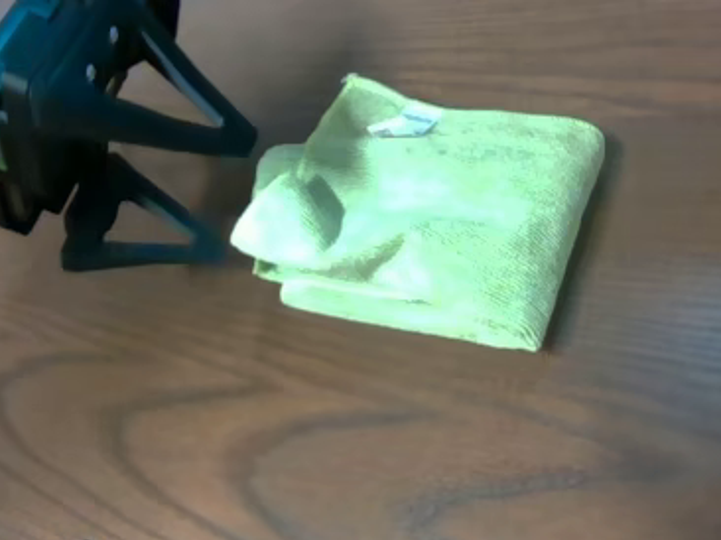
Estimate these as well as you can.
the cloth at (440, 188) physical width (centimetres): 16
